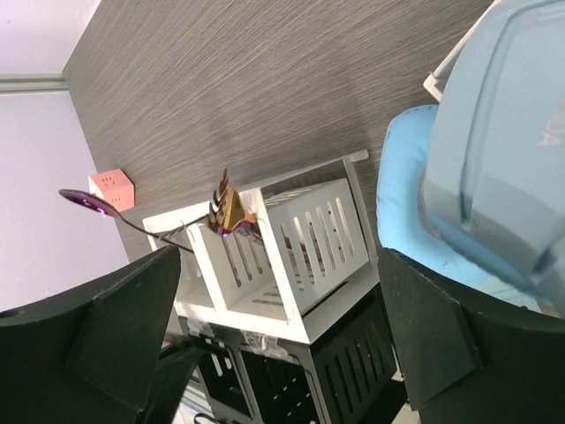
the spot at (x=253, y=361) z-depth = 29.8 centimeters.
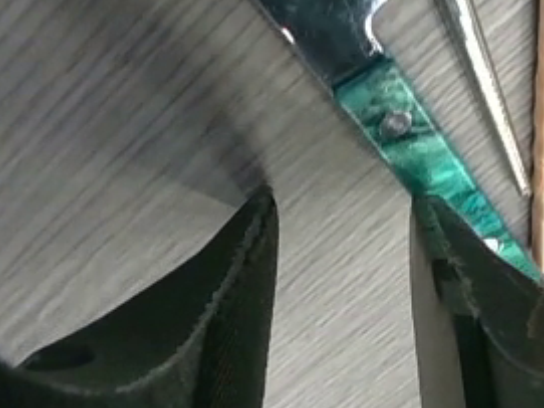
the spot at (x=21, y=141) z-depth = 13.1 centimeters.
